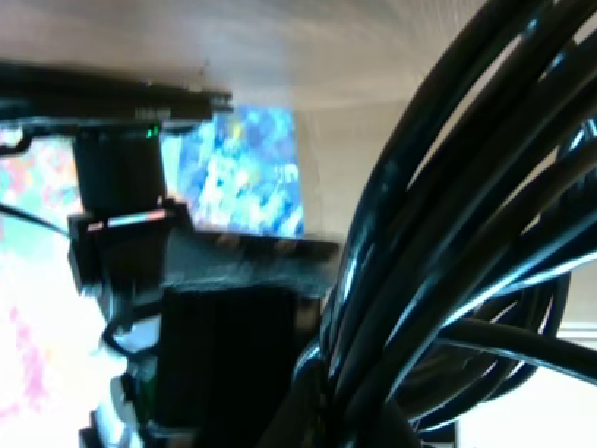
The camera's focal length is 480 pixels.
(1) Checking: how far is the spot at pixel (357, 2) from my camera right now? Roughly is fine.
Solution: ~19 centimeters
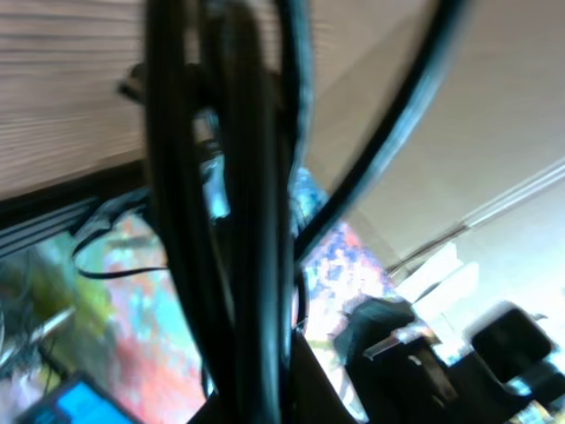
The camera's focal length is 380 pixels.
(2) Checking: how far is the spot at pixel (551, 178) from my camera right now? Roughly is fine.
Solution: ~79 centimeters
